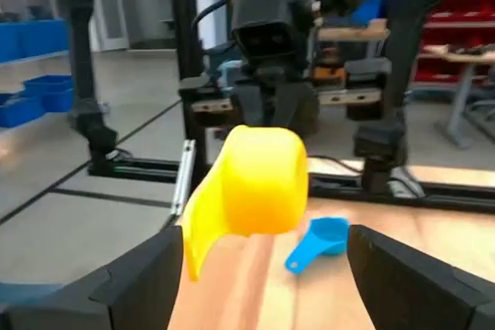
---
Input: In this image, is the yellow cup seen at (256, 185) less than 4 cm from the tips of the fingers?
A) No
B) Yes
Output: A) No
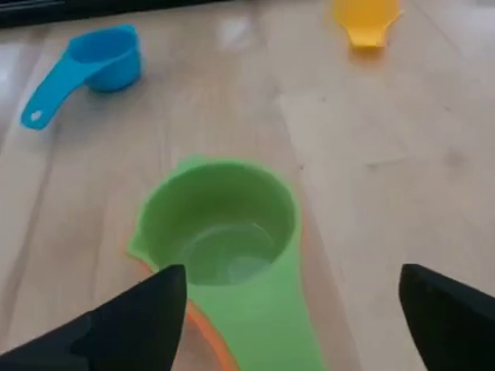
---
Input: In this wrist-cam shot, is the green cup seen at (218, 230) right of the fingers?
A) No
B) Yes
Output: A) No
